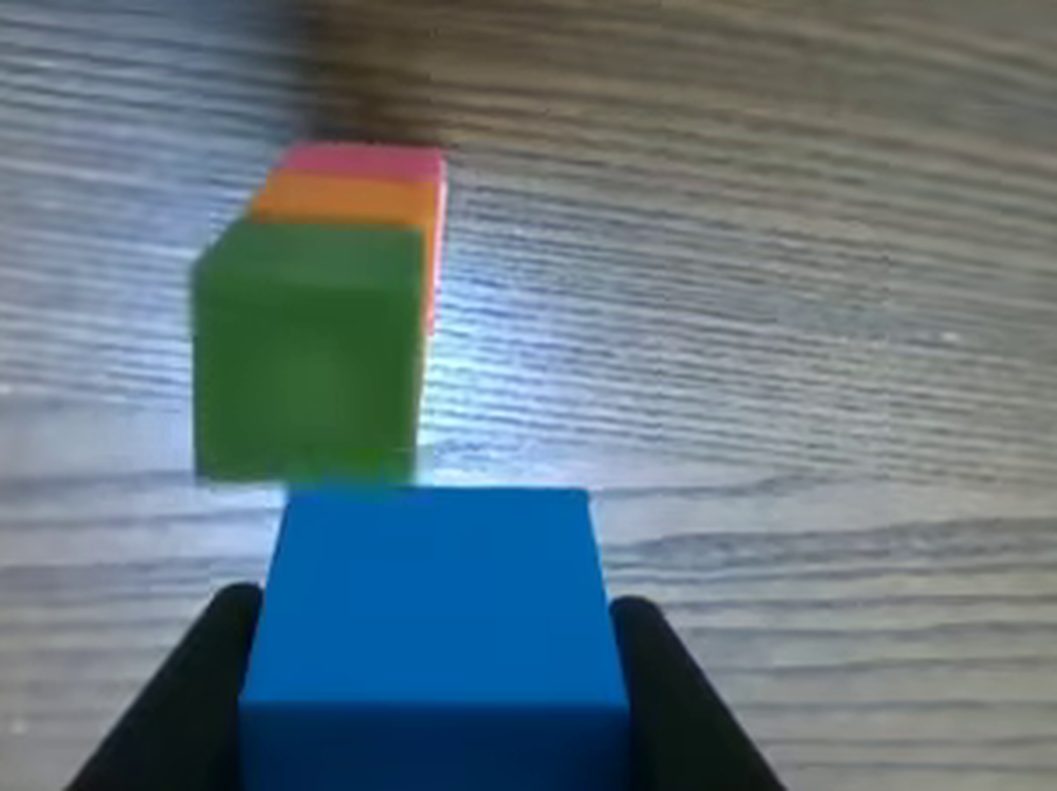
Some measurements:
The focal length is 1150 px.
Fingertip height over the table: 138 mm
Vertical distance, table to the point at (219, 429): 100 mm
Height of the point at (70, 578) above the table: 0 mm
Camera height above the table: 225 mm
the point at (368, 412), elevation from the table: 101 mm
